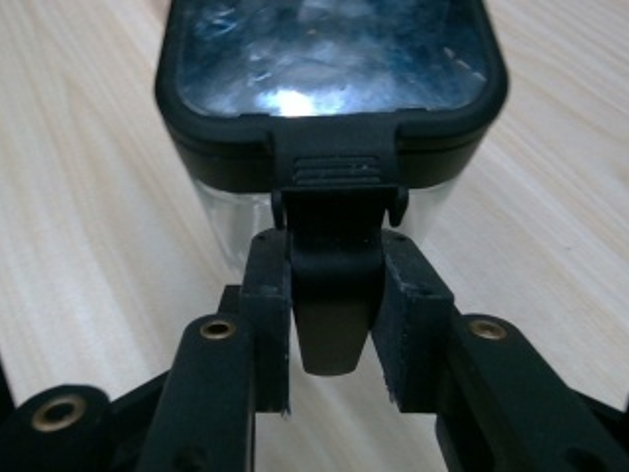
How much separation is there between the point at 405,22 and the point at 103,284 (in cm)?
13.8

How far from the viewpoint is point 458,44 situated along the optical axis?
0.268 ft

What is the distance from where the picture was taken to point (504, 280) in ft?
0.535

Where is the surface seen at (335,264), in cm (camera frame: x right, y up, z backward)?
(0.4, -0.5, -8.2)

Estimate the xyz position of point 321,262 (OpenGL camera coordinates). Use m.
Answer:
(0.001, -0.005, -0.081)

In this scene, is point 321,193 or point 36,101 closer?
point 321,193

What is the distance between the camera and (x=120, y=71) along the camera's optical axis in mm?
209

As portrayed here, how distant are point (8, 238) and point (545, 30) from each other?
27.2 centimetres

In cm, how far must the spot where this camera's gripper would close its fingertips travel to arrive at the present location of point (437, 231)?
7.5

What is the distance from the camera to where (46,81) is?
205mm

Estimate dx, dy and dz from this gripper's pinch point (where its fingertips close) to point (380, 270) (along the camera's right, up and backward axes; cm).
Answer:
(1.0, 0.0, 3.0)

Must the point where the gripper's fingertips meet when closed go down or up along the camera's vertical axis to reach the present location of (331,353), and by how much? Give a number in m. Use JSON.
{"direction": "down", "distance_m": 0.021}

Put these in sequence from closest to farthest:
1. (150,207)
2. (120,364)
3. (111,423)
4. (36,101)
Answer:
(111,423) < (120,364) < (150,207) < (36,101)

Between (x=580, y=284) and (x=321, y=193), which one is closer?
(x=321, y=193)

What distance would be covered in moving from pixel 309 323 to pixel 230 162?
0.037m

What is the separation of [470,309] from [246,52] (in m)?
0.121

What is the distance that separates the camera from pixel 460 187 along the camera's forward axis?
18.1cm

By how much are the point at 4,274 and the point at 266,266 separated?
0.137 metres

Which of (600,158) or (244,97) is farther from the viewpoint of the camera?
(600,158)

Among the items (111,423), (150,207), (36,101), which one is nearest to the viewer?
(111,423)

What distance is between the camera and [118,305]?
0.155 meters

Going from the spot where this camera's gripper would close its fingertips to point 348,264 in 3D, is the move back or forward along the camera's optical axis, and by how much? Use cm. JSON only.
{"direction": "back", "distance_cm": 3.1}

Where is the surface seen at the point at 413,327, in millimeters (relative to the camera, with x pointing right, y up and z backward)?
(17, -16, -74)

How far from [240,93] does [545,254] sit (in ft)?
0.461

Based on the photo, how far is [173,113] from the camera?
76mm

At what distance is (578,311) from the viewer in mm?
158

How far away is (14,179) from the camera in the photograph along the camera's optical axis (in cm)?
17.9
